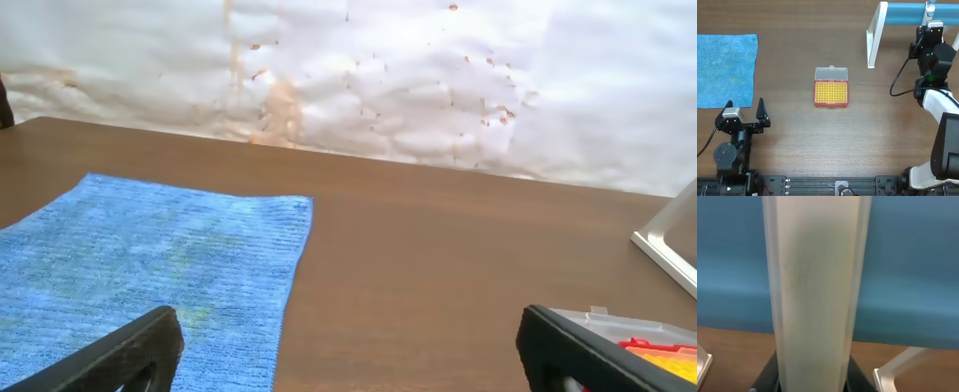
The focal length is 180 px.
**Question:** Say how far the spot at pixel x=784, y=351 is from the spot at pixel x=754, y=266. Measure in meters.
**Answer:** Roughly 0.035 meters

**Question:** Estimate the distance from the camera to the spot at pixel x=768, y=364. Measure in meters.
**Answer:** Roughly 0.080 meters

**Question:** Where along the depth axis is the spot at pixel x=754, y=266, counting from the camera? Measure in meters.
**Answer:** Roughly 0.070 meters

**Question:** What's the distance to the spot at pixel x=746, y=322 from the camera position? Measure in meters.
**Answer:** Roughly 0.076 meters

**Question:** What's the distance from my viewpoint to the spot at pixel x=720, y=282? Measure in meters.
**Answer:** Roughly 0.070 meters

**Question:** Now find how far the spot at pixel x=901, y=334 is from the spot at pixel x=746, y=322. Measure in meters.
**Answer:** Roughly 0.072 meters

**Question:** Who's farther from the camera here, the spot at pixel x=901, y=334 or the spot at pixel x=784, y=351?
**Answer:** The spot at pixel x=901, y=334

